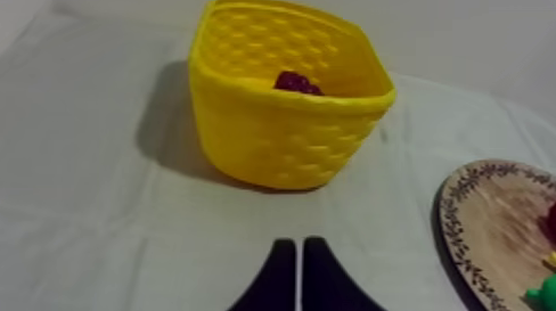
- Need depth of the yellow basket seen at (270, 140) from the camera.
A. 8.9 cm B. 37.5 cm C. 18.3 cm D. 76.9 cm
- B.
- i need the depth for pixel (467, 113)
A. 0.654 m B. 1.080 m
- A.
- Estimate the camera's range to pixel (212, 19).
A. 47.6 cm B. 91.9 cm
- A.
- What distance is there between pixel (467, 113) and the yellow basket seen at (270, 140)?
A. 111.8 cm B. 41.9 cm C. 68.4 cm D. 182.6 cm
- B.
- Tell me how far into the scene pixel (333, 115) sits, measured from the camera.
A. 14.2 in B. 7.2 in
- A.
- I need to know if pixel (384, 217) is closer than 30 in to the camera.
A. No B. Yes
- B.
